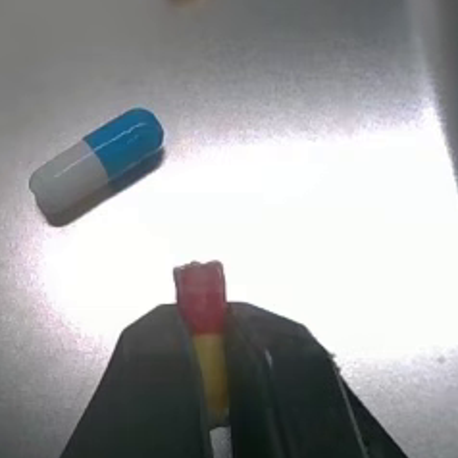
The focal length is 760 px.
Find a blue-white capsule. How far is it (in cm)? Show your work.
Location: (95, 162)
Endpoints: (37, 200), (157, 120)
Size in pixels = √((157 - 37)² + (200 - 120)²) = 144 px
Actual size ≈ 2.1 cm
Depth = focal length · actual size / size in pixels = 760 · 2.1 / 144 = 11.1 cm
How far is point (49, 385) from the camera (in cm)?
10.4
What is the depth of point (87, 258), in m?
0.109
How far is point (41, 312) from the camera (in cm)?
10.7
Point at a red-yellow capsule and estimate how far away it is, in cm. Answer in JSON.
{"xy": [201, 303], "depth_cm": 10.1}
